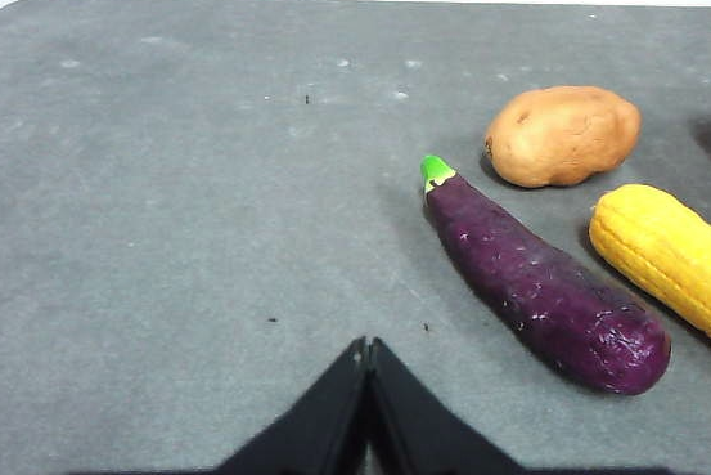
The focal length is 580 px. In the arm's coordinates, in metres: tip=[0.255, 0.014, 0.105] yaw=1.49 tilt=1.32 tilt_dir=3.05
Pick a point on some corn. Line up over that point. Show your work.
Corn: pixel (685, 267)
Where the gripper would land: below the image
Error right in the image ≈ 0.146 m
Error up in the image ≈ 0.118 m
Image right, in the arm's axes = (cos(yaw), sin(yaw)) = (cos(1.49), sin(1.49)) = (0.081, 0.997)
Image up, in the arm's axes = (-sin(yaw), cos(yaw)) = (-0.997, 0.081)
Move = error right · image right + error up · image up = 0.146 · (0.081, 0.997) + 0.118 · (-0.997, 0.081) = (-0.106, 0.155) m
New position = tip + move = (0.255, 0.014) + (-0.106, 0.155) = (0.149, 0.169) m
Length of the move = √((-0.106)² + 0.155²) = 0.188 m
Already lined up (within 0.02 m)? 0.188 ≥ 0.02, so no
